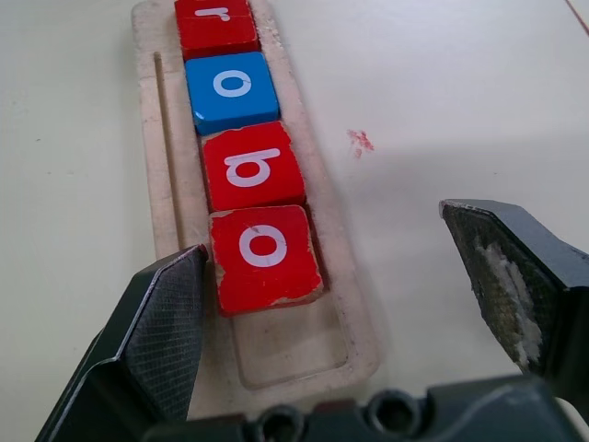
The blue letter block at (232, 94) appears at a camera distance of 0.13 metres.
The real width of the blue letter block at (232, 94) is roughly 0.03 metres.
